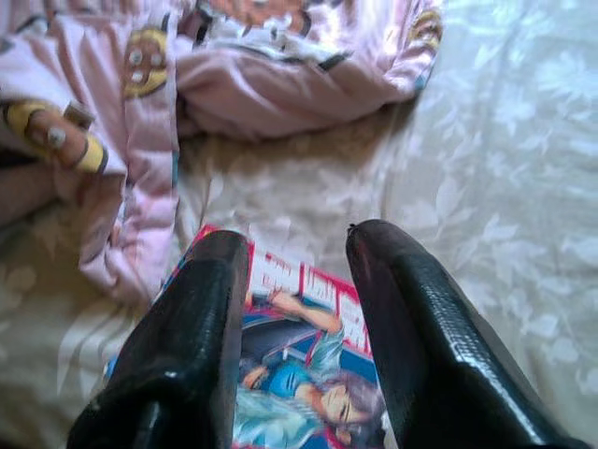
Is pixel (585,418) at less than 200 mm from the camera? No.
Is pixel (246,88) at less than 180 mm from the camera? No.
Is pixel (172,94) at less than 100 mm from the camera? No.
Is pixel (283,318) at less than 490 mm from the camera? Yes.
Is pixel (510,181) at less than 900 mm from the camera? Yes.
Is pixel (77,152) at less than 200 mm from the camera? No.
